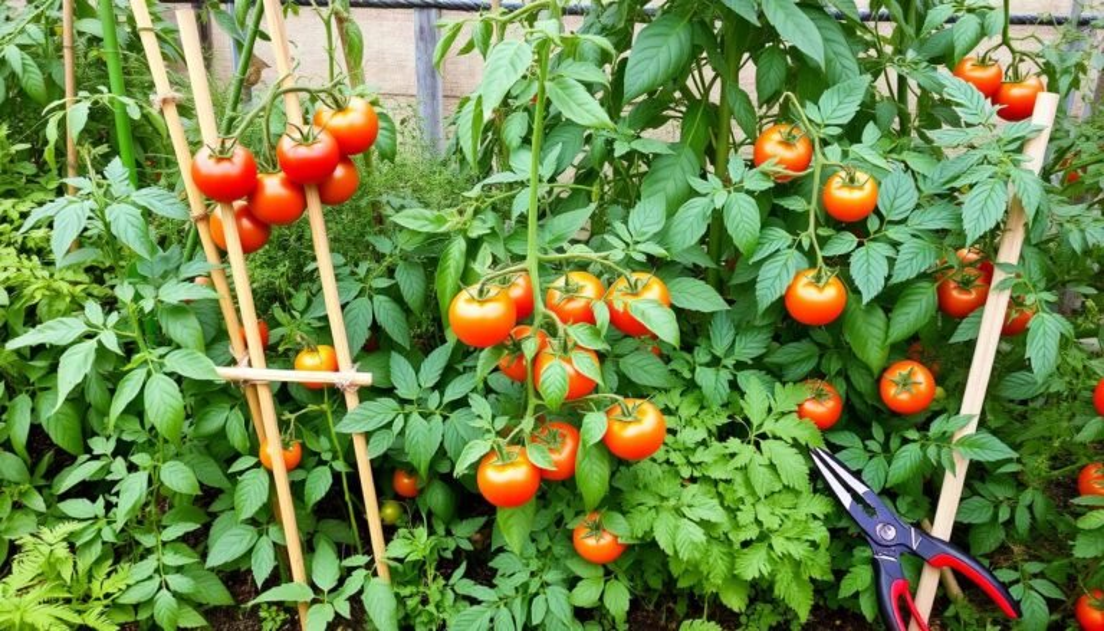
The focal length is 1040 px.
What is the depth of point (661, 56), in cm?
114.3
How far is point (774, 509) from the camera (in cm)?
113.6
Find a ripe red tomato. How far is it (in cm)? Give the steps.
Location: (350, 125)
Edges: (315, 112), (378, 134)
Size in the image = √((378 − 315)² + (134 − 112)²) = 67 px
Physical size ≈ 6.7 cm
Distance = focal length × physical size ÷ size in the image = 1040 × 6.7 ÷ 67 = 104.0 cm
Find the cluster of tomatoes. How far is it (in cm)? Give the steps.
Location: (561, 437)
Edges: (549, 285), (584, 558)
Size in the image = √((584 − 549)² + (558 − 285)²) = 275 px
Physical size ≈ 27.4 cm
Distance = focal length × physical size ÷ size in the image = 1040 × 27.4 ÷ 275 = 103.6 cm
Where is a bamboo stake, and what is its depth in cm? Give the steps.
Location: (293, 375)
Edges: (216, 371), (371, 380)
Size in the image = √((371 − 216)² + (380 − 371)²) = 155 px
Physical size ≈ 16.5 cm
Distance = focal length × physical size ÷ size in the image = 1040 × 16.5 ÷ 155 = 110.7 cm
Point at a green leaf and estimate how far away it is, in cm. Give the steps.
Location: (657, 53)
Edges: (624, 101), (687, 15)
Size in the image = √((687 − 624)² + (101 − 15)²) = 107 px
Physical size ≈ 11.8 cm
Distance = focal length × physical size ÷ size in the image = 1040 × 11.8 ÷ 107 = 114.7 cm
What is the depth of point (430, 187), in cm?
132.3
